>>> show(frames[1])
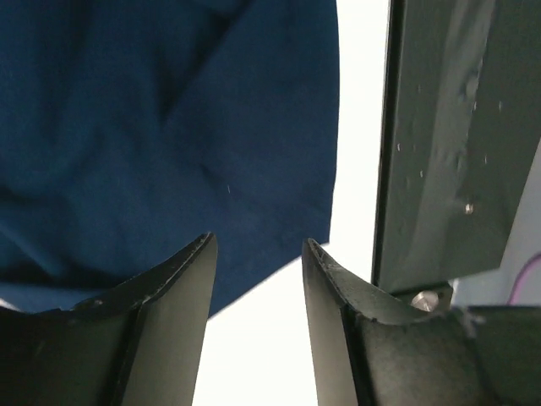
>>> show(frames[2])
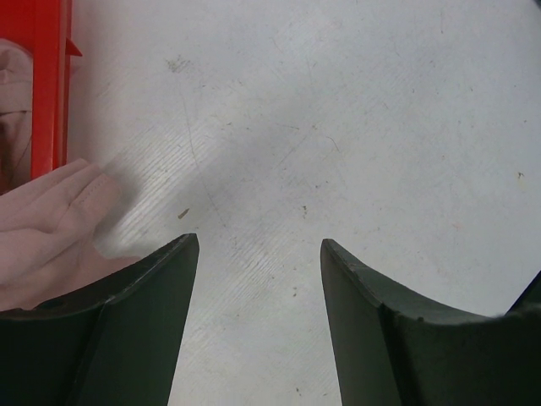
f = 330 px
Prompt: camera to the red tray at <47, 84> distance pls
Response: 20.0 centimeters

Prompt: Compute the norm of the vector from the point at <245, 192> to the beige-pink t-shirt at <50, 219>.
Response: 15.9 centimeters

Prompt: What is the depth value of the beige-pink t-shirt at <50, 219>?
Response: 18.6 centimeters

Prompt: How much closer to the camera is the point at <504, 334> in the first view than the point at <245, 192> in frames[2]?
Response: 27.5 centimeters

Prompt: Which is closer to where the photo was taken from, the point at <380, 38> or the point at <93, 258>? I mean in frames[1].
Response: the point at <380, 38>

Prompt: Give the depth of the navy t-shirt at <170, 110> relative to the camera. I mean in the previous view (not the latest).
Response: 20.3 centimeters

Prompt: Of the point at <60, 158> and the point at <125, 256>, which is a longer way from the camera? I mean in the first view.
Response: the point at <125, 256>

